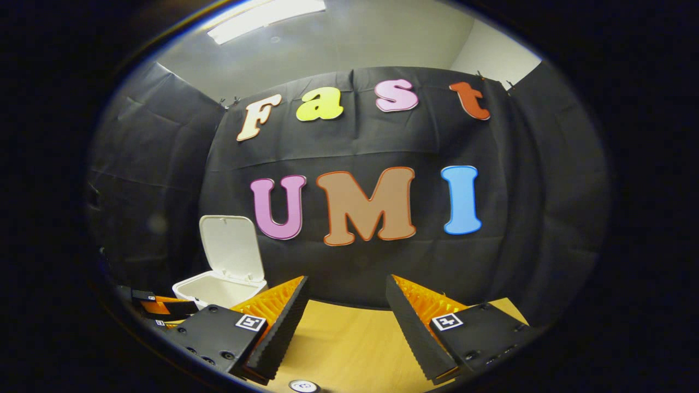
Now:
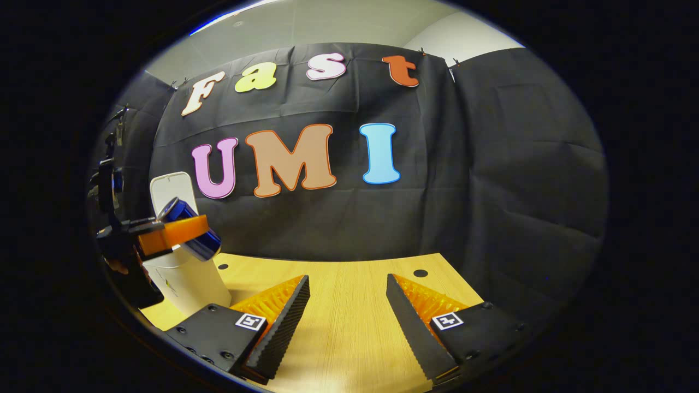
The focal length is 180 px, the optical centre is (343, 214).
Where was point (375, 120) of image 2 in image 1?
[457, 162]
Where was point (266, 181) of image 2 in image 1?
[339, 229]
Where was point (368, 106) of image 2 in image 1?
[449, 145]
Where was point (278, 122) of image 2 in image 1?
[352, 161]
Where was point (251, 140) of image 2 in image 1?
[323, 181]
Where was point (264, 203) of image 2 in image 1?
[334, 250]
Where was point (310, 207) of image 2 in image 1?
[385, 256]
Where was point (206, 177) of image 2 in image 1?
[267, 215]
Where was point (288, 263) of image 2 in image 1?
[352, 310]
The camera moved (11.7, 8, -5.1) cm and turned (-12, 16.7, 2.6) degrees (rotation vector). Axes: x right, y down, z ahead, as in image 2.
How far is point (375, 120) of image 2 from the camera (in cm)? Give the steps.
Same point in image 1: (457, 162)
Lens distortion: too large to triangulate
Estimated depth ≈ 65.0 cm
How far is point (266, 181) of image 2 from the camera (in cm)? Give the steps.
Same point in image 1: (339, 229)
Lens distortion: too large to triangulate
Estimated depth ≈ 70.2 cm
